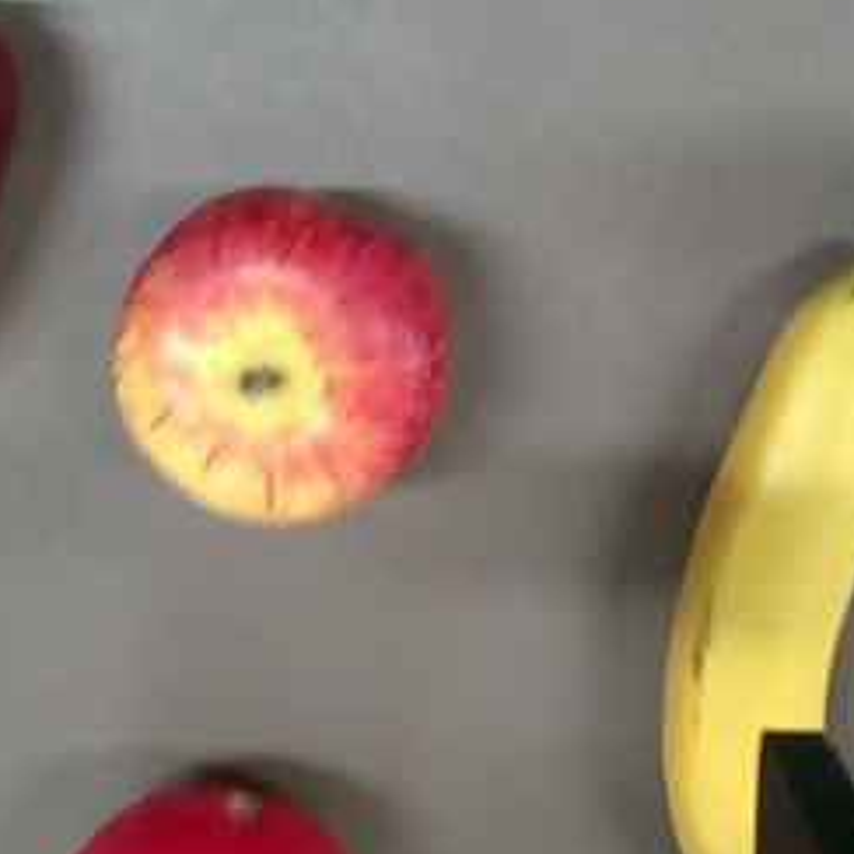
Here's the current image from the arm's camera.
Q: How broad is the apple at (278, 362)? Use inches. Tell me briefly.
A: Width-wise, the apple at (278, 362) comes in at 2.8 inches.
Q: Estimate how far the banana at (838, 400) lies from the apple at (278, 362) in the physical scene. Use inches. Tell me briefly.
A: The apple at (278, 362) and the banana at (838, 400) are 4.8 inches apart.
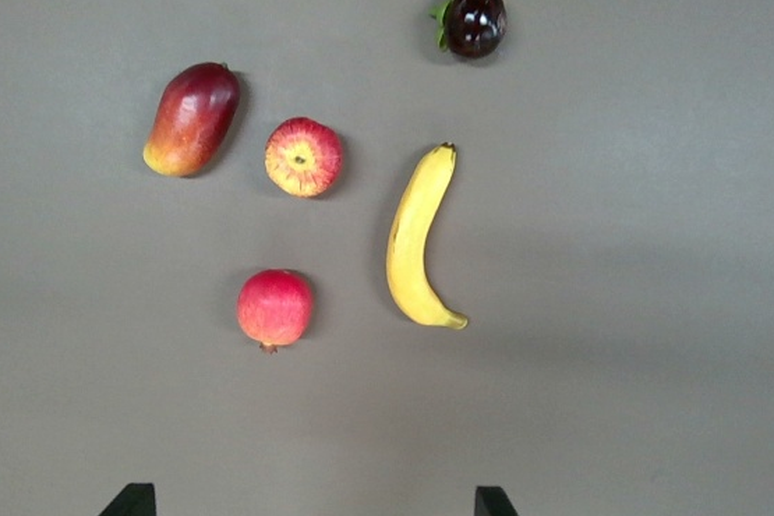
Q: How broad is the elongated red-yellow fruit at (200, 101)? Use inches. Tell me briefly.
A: Width-wise, the elongated red-yellow fruit at (200, 101) comes in at 2.6 inches.
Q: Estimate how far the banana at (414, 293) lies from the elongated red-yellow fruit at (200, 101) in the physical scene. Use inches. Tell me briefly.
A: The elongated red-yellow fruit at (200, 101) and the banana at (414, 293) are 10.9 inches apart.
